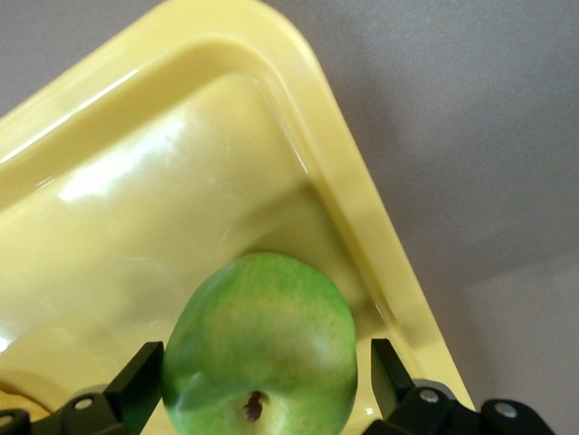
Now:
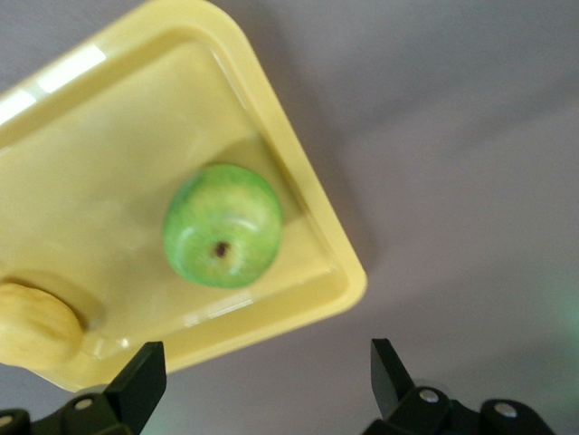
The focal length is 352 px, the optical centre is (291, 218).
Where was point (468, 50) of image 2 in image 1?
out of view
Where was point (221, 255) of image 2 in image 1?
[253, 415]
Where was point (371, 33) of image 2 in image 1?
[520, 57]
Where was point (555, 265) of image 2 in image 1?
out of view
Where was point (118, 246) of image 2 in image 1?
[122, 349]
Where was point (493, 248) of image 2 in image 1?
out of view
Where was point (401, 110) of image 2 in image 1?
[559, 180]
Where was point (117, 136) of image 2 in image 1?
[125, 205]
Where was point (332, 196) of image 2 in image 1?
[431, 306]
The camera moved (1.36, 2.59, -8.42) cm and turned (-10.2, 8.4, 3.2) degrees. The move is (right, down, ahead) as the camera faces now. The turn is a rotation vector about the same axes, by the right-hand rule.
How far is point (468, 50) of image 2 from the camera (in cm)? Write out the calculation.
Match in image 1: out of view, so can't triangulate
Estimated depth ≈ 21.9 cm
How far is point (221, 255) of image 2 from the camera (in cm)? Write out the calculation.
Match in image 1: (253, 415)
Lens distortion: small
Corrected for the turn = (253, 415) rotated by (10.2, -8.4, -3.2) degrees = (214, 346)
Parallax in y = 346 - 255 = 91 px
Pixels from centre = 346 - 218 = 128 px
Depth = (focal length · move down - pixels from centre · move ahead) / parallax = (352 · 2.59 - 128 · (-8.42)) / 91 = (911.68 - (-1077.76)) / 91 = 1989.44 / 91 = 21.9 cm
